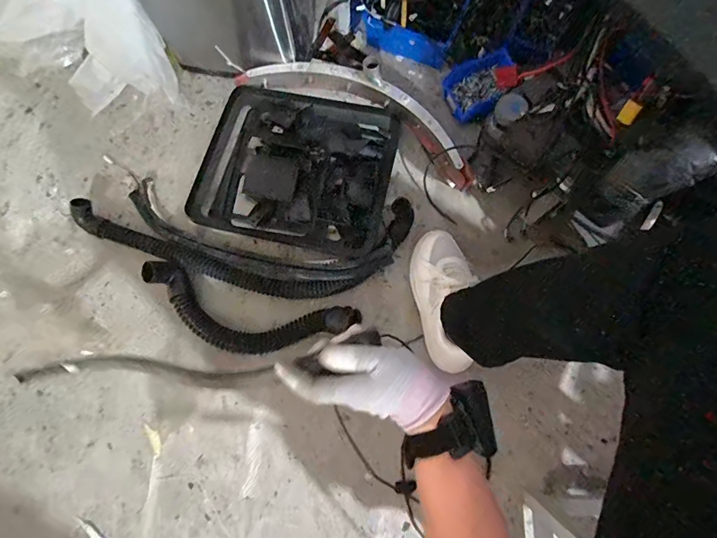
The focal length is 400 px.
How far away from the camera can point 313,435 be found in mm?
735

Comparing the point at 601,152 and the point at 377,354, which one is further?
the point at 601,152

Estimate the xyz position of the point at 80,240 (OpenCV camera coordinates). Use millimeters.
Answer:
(-585, -61, 839)

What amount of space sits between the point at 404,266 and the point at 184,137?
567mm

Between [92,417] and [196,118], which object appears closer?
[92,417]

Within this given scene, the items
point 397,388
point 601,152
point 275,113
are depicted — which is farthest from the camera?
point 275,113

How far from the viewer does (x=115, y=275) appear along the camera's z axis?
2.707 feet

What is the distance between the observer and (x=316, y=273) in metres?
0.777

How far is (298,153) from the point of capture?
0.790 m

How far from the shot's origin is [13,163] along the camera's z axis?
0.878 m

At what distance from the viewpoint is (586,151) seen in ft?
2.262

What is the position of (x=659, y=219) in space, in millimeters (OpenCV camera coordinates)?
(467, -76, 618)

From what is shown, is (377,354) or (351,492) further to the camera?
(351,492)

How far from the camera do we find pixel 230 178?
799 millimetres

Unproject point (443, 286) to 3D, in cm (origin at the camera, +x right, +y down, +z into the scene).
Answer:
(15.0, 3.1, 69.7)

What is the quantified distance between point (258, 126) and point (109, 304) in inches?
18.60

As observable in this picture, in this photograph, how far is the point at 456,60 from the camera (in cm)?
87.8

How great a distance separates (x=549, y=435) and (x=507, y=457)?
8.9 centimetres

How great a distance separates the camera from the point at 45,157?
0.879 metres

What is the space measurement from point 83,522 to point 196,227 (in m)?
0.567

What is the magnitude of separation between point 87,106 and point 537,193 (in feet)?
3.230

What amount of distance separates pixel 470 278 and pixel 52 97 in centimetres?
102.5

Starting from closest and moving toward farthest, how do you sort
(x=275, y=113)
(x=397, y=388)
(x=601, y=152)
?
(x=397, y=388) → (x=601, y=152) → (x=275, y=113)
